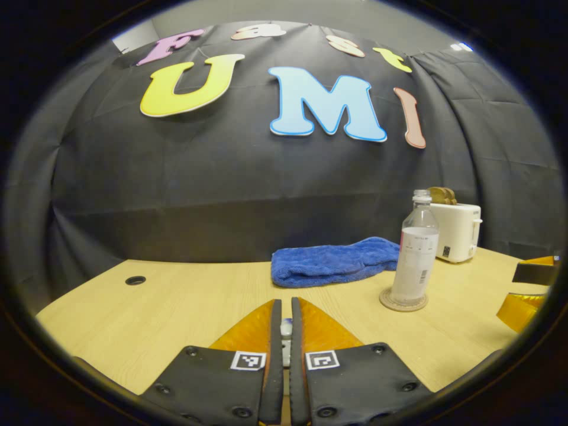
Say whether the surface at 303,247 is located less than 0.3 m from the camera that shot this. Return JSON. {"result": false}
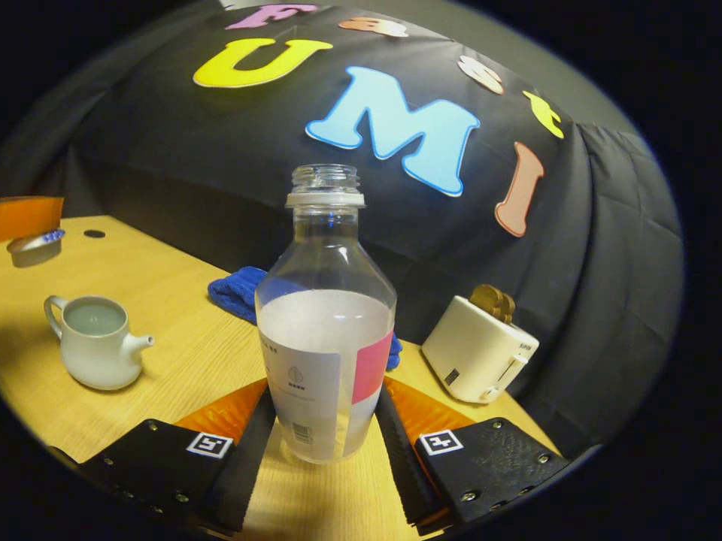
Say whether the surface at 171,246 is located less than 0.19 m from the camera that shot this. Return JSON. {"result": false}
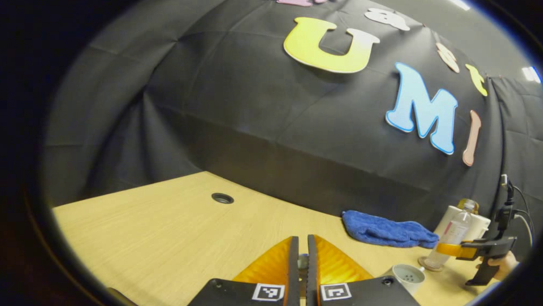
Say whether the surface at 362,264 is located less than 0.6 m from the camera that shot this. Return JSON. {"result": true}
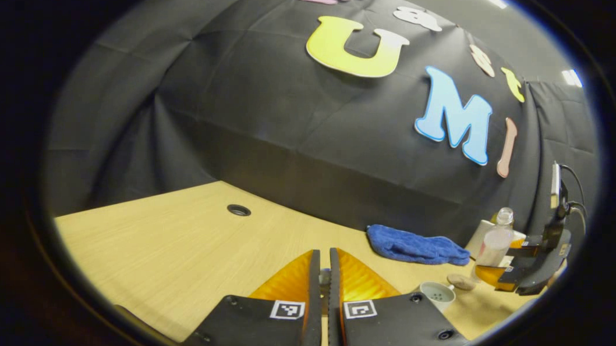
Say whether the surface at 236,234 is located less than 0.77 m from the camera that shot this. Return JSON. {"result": true}
